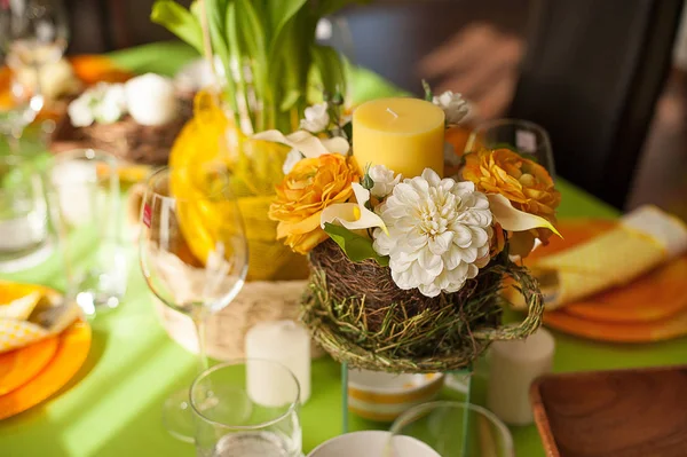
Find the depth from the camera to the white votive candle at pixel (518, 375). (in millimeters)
About 923 millimeters from the camera.

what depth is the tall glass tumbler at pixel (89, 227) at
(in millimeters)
Depth: 1125 millimeters.

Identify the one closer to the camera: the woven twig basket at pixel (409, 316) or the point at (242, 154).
The woven twig basket at pixel (409, 316) is the nearer one.

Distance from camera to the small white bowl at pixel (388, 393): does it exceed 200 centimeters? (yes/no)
No

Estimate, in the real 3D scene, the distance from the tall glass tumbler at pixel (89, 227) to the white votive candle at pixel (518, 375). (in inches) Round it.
It's about 17 inches.

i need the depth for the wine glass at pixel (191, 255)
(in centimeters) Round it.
Its depth is about 91 centimeters.

